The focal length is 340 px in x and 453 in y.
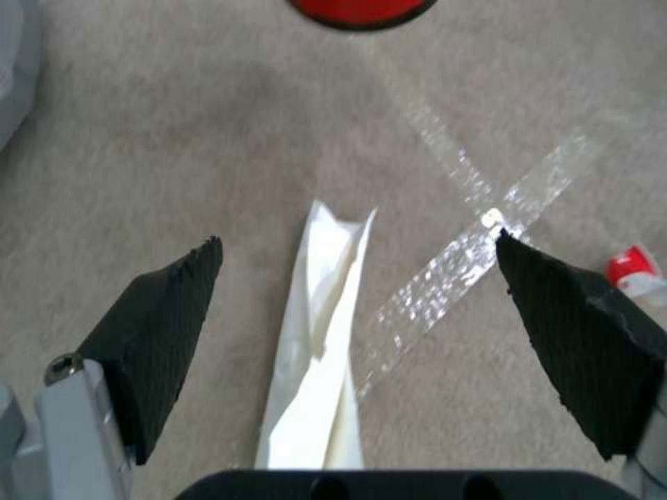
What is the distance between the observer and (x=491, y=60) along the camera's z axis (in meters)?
0.534

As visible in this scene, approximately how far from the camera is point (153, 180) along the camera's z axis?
1.156 ft

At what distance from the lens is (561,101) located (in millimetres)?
525

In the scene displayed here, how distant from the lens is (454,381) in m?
0.325

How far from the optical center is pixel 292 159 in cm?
39.5

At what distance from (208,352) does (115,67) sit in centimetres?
29.5

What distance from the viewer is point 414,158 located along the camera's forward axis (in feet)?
1.398

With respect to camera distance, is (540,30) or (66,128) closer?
(66,128)

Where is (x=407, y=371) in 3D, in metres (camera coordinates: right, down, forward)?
(0.071, 0.088, 0.321)

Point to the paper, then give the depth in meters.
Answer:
(327, 326), 0.281 meters

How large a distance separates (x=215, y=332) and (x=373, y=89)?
12.44 inches

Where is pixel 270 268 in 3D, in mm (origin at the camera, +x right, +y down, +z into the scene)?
(-63, 15, 338)

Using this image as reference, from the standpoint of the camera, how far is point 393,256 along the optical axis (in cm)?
36.8

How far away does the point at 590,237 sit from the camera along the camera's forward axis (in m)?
0.425

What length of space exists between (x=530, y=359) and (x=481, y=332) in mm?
55

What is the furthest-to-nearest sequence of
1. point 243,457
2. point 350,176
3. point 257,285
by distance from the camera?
1. point 350,176
2. point 257,285
3. point 243,457

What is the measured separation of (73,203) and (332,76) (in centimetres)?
31.9

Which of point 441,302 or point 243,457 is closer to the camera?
point 243,457
